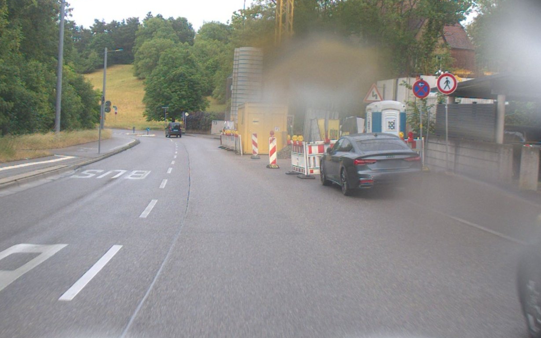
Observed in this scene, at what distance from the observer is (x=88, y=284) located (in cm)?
678

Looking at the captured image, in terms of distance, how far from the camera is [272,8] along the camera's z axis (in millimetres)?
59197

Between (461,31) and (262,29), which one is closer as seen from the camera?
(262,29)

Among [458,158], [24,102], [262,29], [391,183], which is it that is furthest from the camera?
[262,29]

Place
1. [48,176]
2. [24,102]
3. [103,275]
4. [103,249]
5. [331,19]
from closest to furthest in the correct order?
[103,275] < [103,249] < [48,176] < [24,102] < [331,19]

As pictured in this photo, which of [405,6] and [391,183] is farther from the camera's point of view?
[405,6]

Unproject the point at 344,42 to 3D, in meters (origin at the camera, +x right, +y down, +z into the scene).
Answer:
(5.76, -9.39, 55.31)

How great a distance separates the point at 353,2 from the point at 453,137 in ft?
99.1

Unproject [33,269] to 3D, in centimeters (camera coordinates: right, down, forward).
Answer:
(-247, 100, 740)

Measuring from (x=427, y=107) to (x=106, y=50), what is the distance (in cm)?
5414

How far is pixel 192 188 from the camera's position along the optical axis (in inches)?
699

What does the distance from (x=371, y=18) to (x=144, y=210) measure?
45.1 m

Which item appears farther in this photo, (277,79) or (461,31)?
(461,31)

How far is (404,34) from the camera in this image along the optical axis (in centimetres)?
5707

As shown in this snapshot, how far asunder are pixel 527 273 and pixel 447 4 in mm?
53958

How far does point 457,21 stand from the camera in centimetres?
5825

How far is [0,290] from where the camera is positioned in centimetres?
641

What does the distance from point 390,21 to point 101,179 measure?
165ft

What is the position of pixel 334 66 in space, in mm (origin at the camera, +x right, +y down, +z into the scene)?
(4994, -7610, 55243)

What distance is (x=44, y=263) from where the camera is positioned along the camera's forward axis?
7.87m

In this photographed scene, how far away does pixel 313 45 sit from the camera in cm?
5889

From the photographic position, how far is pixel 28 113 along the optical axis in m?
38.2

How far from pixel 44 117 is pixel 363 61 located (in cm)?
2619
